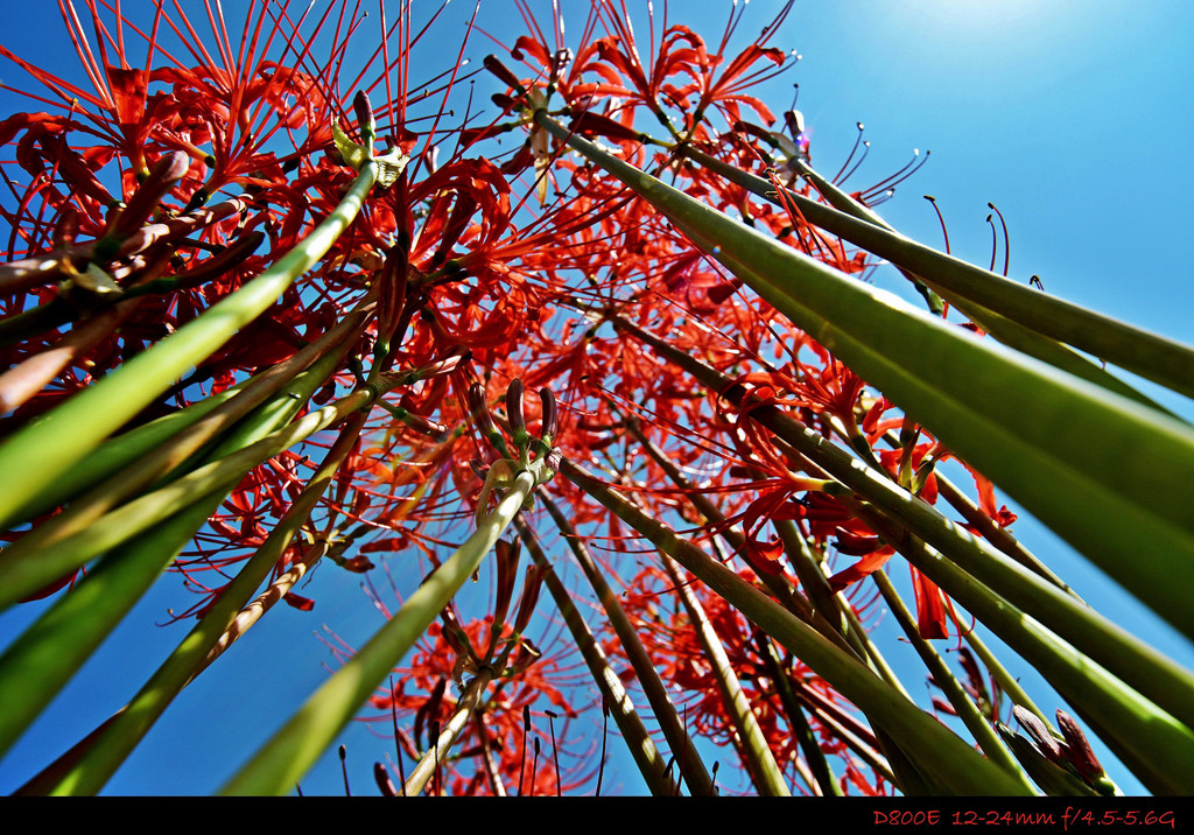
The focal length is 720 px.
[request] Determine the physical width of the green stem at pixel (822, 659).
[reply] 1.1 centimetres
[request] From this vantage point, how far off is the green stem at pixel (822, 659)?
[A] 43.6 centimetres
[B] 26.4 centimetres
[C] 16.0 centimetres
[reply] [B]
